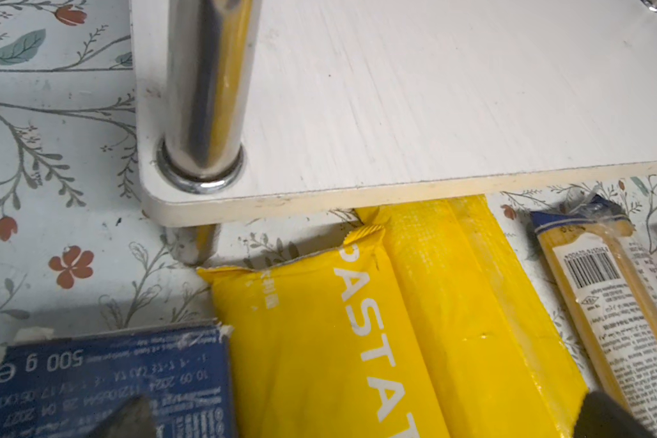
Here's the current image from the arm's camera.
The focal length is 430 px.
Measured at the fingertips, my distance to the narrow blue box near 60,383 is 10 cm.
